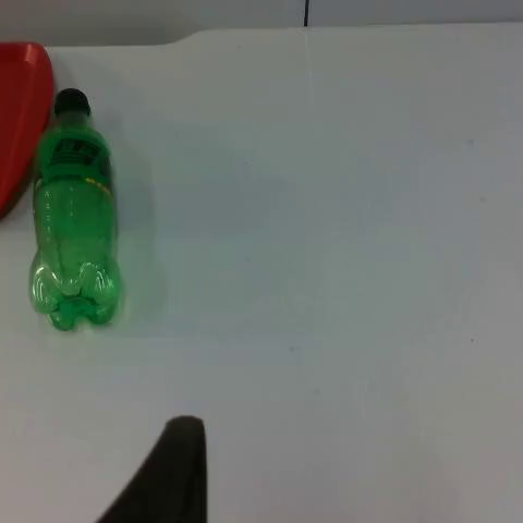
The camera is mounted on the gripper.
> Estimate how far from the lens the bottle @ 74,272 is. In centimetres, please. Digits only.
44.8
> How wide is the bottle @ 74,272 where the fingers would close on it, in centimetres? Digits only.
5.8
